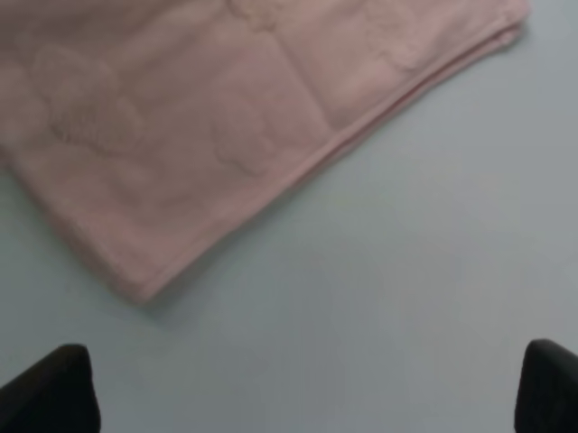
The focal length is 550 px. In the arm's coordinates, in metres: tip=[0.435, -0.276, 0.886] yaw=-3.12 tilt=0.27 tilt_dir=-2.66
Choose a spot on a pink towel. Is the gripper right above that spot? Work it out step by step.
Pink towel: pixel (209, 135)
Where the gripper would land: (214, 205)
Error right in the picture ≈ -0.001 m
Error up in the picture ≈ 0.031 m
Picture right, in the arm's axes = (cos(yaw), sin(yaw)) = (cos(-3.12), sin(-3.12)) = (-1.000, -0.022)
Picture up, in the arm's axes = (-sin(yaw), cos(yaw)) = (0.022, -1.000)
Move = error right × picture right + error up × picture up = -0.001 × (-1.000, -0.022) + 0.031 × (0.022, -1.000) = (0.002, -0.031) m
Goal = tip + move = (0.435, -0.276) + (0.002, -0.031) = (0.437, -0.307) m
Distance to move = √(0.002² + (-0.031)²) = 0.031 m
Lined up (within 0.02 m)? 0.031 ≥ 0.02, so no
